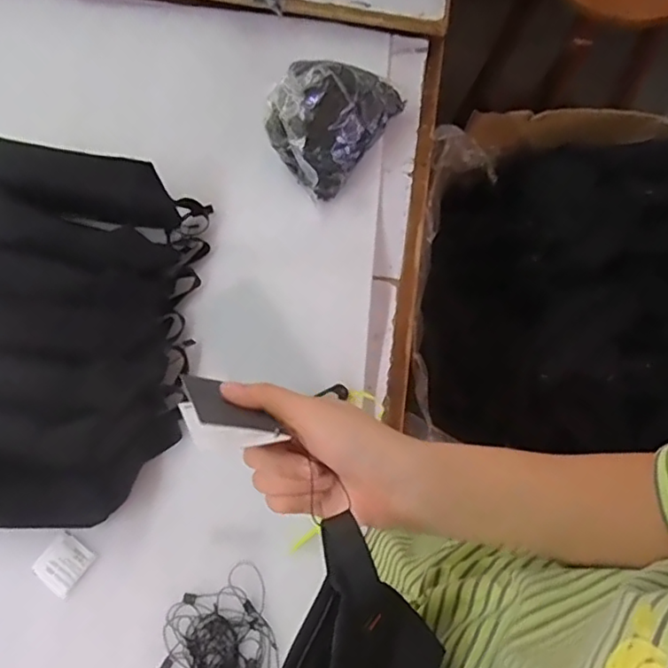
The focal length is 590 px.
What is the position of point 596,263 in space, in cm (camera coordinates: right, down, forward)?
(39.5, -10.6, 89.1)

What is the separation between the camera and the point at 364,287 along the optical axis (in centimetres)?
61.0

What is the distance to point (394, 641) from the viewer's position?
29.9cm

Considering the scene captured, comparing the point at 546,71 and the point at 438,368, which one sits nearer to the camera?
the point at 438,368

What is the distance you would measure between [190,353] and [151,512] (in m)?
0.147

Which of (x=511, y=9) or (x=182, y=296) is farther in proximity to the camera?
(x=511, y=9)

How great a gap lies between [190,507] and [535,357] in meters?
0.565

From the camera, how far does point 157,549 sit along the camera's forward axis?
518 millimetres

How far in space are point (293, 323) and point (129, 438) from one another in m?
0.190

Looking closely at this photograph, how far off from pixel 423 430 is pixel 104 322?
0.406m

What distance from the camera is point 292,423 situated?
33.8cm

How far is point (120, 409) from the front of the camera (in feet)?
1.650

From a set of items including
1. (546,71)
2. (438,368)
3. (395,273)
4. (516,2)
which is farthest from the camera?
(546,71)

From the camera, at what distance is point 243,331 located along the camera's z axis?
22.92 inches

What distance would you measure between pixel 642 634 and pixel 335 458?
0.543 ft

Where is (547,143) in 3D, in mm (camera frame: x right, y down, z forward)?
(349, -313, 972)

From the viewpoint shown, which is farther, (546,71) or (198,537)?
(546,71)

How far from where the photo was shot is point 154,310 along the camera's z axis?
562mm

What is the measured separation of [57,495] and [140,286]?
0.638 ft

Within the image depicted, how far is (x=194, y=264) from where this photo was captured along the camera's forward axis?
2.013 feet

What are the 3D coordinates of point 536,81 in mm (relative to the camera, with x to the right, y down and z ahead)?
(608, -757, 1781)

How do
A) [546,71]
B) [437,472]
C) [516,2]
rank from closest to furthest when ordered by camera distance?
1. [437,472]
2. [516,2]
3. [546,71]

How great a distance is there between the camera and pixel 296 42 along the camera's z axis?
2.296ft
